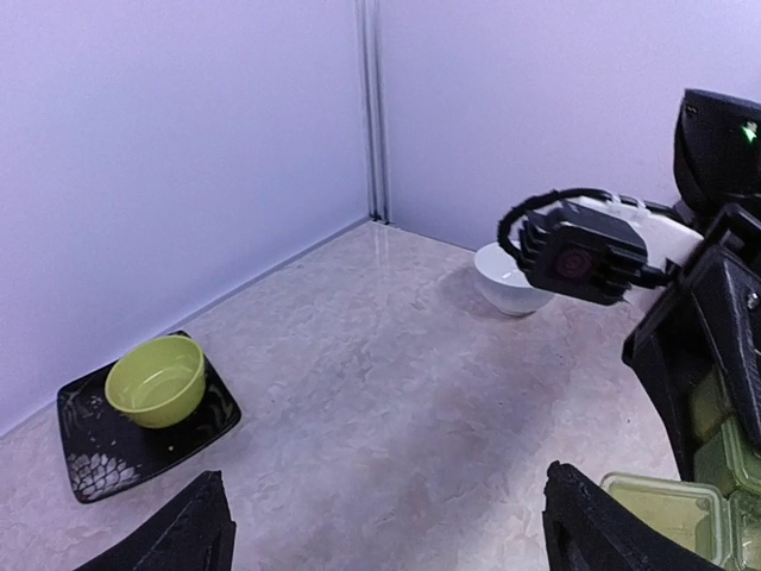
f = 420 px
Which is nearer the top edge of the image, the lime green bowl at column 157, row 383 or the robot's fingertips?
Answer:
The lime green bowl at column 157, row 383.
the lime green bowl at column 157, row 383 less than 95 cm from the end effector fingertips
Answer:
Yes.
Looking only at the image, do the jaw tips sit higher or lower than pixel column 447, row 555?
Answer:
Higher.
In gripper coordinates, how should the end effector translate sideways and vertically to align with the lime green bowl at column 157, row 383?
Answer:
0.248 m to the left, then 0.190 m down.
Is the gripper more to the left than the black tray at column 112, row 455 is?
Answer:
No.
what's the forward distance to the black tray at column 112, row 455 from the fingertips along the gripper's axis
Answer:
Roughly 0.170 m.
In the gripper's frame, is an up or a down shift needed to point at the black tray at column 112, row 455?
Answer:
Down.
